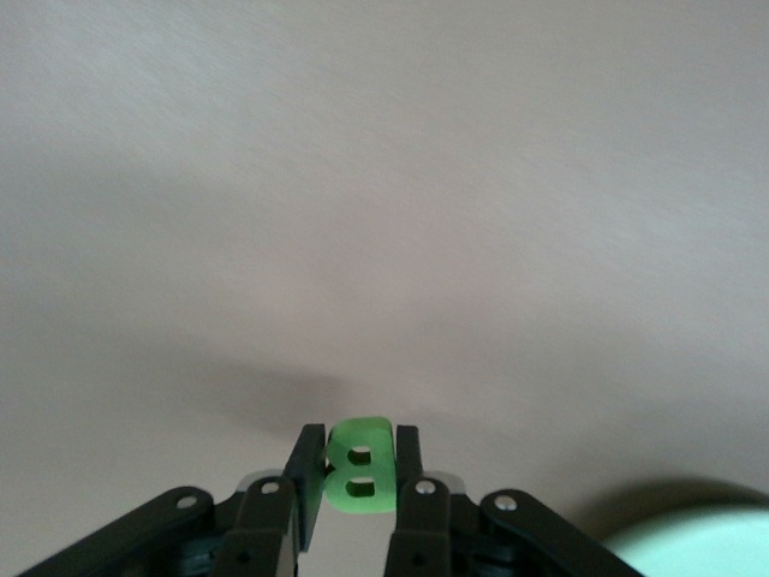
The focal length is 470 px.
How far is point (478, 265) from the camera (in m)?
0.20
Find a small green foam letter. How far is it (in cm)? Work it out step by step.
Location: (362, 456)
Opposite edges: (360, 418), (360, 512)
Apparent size = 512 - 418 = 94 px
True size ~ 3.1 cm
Depth = focal length * true size / apparent size = 470 * 3.1 / 94 = 15.5 cm
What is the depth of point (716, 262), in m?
0.20
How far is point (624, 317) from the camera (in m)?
0.20
